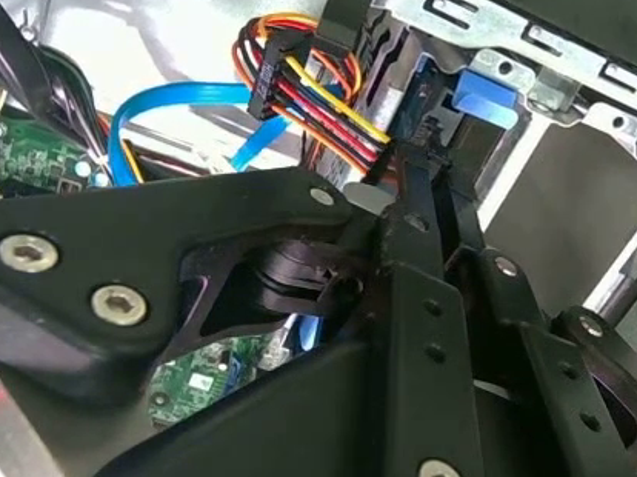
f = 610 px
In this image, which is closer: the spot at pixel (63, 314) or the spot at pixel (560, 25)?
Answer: the spot at pixel (63, 314)
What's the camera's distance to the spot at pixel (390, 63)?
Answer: 0.194 m
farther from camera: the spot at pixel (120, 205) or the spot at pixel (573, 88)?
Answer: the spot at pixel (573, 88)
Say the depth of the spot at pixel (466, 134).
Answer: 0.164 m
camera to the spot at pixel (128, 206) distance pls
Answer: 0.088 m
